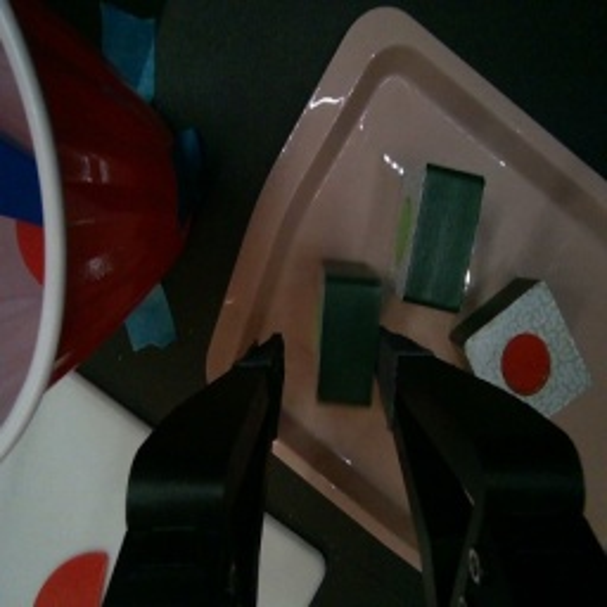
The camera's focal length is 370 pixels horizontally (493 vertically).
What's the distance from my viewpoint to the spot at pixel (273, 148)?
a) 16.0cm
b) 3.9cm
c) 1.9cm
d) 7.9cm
a

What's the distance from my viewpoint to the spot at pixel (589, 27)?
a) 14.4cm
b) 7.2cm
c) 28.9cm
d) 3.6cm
a

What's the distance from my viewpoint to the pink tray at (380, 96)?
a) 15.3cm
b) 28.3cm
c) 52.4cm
a

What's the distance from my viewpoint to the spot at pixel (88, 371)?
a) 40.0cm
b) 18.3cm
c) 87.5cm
b

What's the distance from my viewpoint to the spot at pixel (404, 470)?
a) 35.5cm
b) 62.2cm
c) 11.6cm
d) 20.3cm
c

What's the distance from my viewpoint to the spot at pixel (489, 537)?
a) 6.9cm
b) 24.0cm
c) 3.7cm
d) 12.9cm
a

